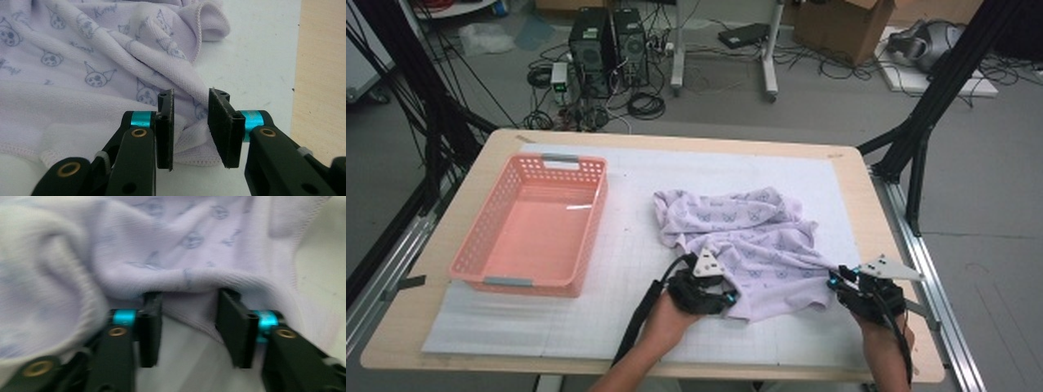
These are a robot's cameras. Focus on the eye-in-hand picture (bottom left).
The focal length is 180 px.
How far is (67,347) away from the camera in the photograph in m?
0.082

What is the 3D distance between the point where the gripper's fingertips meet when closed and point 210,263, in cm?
3.8

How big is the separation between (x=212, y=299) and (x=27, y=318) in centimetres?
10.0

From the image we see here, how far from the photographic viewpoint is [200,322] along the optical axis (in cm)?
9.5

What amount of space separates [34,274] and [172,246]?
0.286ft

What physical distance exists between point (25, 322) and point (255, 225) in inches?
7.15

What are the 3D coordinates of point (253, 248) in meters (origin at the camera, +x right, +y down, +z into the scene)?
(0.064, -0.036, 0.141)

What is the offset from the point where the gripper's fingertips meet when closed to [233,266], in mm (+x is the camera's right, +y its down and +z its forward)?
(35, -27, 16)

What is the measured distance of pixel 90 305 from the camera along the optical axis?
0.090 m

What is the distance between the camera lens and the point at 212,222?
163 mm

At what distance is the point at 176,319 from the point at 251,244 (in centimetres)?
9.5

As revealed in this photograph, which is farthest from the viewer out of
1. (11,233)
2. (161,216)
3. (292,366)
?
(161,216)

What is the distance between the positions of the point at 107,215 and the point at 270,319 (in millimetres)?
112

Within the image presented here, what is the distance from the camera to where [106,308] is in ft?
0.314

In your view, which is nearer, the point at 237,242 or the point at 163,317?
the point at 163,317

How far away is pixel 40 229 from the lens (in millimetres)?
97

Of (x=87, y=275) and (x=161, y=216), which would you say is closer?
(x=87, y=275)

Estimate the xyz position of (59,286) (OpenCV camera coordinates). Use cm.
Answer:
(-6.2, -0.4, 9.6)

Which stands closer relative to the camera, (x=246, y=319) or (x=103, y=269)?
(x=246, y=319)

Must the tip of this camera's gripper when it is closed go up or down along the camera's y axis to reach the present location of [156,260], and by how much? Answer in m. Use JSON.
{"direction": "up", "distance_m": 0.031}

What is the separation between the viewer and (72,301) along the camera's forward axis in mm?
94

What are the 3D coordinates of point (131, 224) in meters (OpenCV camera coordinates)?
(-0.028, -0.046, 0.117)

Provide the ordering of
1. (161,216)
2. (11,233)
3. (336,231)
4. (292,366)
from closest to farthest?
(292,366)
(11,233)
(161,216)
(336,231)

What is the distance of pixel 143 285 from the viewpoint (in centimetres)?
9.6

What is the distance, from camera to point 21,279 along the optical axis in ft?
0.309

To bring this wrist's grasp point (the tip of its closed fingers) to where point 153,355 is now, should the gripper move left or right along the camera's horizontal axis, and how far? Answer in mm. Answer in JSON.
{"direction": "left", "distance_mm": 18}

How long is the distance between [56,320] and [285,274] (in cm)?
15.6
